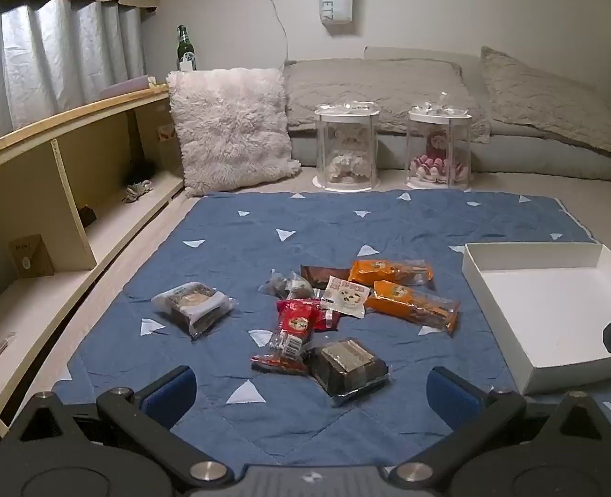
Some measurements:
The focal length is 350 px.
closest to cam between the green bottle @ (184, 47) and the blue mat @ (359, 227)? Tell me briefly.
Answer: The blue mat.
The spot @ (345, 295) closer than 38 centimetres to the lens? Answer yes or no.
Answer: no
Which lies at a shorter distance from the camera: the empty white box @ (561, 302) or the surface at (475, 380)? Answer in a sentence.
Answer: That would be the surface at (475, 380).
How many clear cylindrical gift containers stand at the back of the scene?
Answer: Two
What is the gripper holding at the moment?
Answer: Nothing
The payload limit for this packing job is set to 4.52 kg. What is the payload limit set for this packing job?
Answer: 4.52 kg
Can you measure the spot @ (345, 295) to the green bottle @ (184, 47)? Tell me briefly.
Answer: About 128.6 centimetres.
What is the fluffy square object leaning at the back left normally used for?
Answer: It is used for resting or supporting the head or back.
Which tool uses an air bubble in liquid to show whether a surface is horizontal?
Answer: A spirit level
